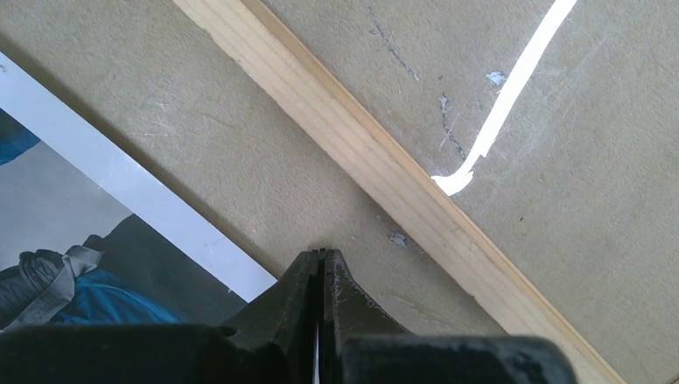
How far away from the viewer does the surface at (392, 95) sit?
1) 0.040 meters
2) 0.021 meters
3) 0.074 meters
4) 0.139 meters
4)
In this picture, how far from the camera is the surface at (647, 255)?
1) 0.157 meters
2) 0.082 meters
3) 0.042 meters
1)
How much distance separates the camera from the surface at (479, 176)?
1) 0.216 meters
2) 0.099 meters
3) 0.146 meters
4) 0.067 meters
3)
How much distance lies between the surface at (355, 34) and the surface at (231, 173), point to point?
1) 0.068 meters
2) 0.043 meters
3) 0.107 meters
4) 0.028 meters
1)
Is the surface at (355, 34) more than 0.3 meters from where the picture was taken?
1) No
2) Yes
1)
